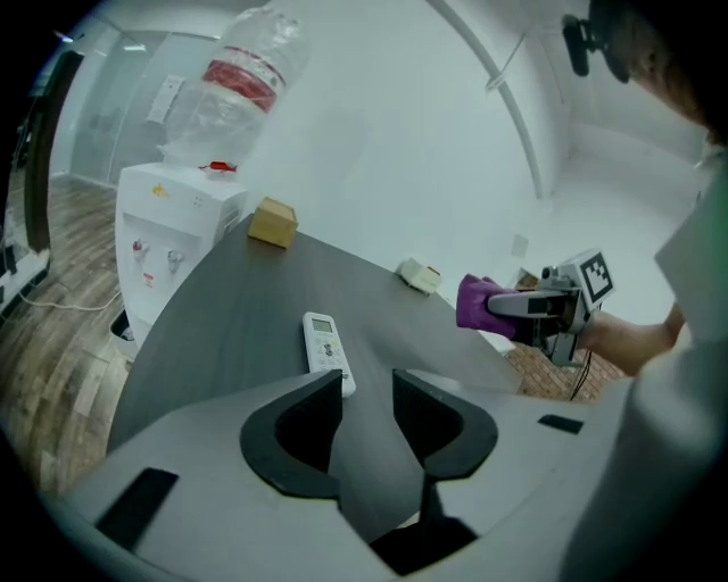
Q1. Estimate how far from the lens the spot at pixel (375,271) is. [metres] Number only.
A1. 0.782

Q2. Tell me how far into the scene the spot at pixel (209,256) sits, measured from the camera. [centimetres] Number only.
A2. 24.9

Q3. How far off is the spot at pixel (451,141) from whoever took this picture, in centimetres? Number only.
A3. 64.8

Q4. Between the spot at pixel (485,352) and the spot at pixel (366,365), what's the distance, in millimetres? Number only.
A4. 664

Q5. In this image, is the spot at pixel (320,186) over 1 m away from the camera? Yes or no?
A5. no

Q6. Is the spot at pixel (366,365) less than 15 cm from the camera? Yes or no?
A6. no

